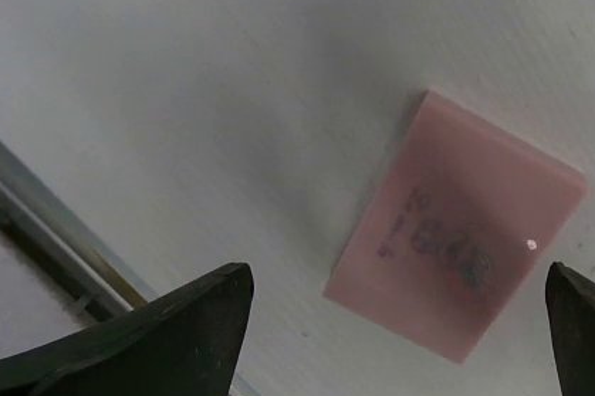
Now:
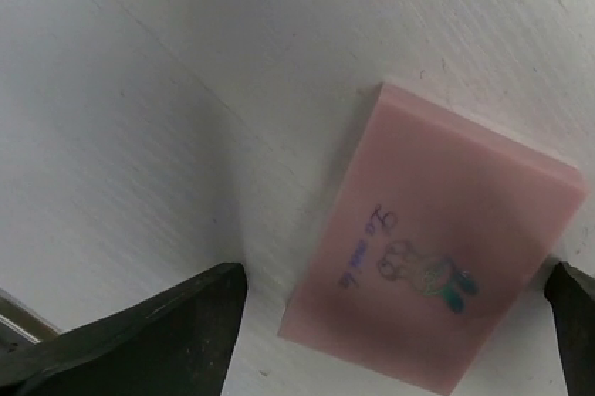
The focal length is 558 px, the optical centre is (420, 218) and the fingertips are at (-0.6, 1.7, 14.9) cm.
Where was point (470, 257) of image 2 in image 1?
[487, 239]
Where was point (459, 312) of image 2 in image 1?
[475, 288]
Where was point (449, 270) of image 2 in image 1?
[469, 249]
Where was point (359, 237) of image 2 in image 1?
[398, 214]
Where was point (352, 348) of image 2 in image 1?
[383, 312]
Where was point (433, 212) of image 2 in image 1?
[460, 197]
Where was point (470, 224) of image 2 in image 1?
[489, 211]
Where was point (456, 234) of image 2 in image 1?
[477, 218]
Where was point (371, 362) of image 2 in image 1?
[397, 327]
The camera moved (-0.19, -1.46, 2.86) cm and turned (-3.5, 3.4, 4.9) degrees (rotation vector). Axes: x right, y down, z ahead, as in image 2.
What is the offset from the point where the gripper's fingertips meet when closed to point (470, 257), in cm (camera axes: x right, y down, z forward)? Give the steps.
In image 1: (487, 239)
Lens distortion: small
Corrected for the turn = (487, 239) rotated by (3.5, -3.4, -4.9) degrees = (454, 201)
Disparity in y = 201 - 257 = -56 px
Pixels from centre = 201 - 218 = -17 px
Depth = (focal length · move down - pixels from centre · move ahead) / disparity = (558 · (-1.46) - (-17) · 2.86) / (-56) = (-814.68 - (-48.62)) / (-56) = -766.06 / (-56) = 13.7 cm
Right of the camera = (x - centre x) · depth / focal length = (470 - 420) · 13.7 / 558 = 1.2 cm
Down from the camera = (y - centre y) · depth / focal length = (257 - 218) · 13.7 / 558 = 1.0 cm
Offset = (right, down, depth) - fingertips = (1.2, 1.0, 13.7) - (-0.6, 1.7, 14.9) = (1.8, -0.7, -1.2) cm
If I closed now, would that point be between the fingertips? maybe
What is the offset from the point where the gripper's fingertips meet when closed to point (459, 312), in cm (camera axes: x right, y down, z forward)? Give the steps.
In image 1: (475, 288)
Lens distortion: small
Corrected for the turn = (475, 288) rotated by (3.5, -3.4, -4.9) degrees = (446, 250)
Disparity in y = 250 - 312 = -62 px
Pixels from centre = 250 - 218 = 32 px
Depth = (focal length · move down - pixels from centre · move ahead) / disparity = (558 · (-1.46) - 32 · 2.86) / (-62) = (-814.68 - 91.52) / (-62) = -906.2 / (-62) = 14.6 cm
Right of the camera = (x - centre x) · depth / focal length = (459 - 420) · 14.6 / 558 = 1.0 cm
Down from the camera = (y - centre y) · depth / focal length = (312 - 218) · 14.6 / 558 = 2.5 cm
Offset = (right, down, depth) - fingertips = (1.0, 2.5, 14.6) - (-0.6, 1.7, 14.9) = (1.6, 0.8, -0.3) cm
If I closed now, would that point be between the fingertips? yes
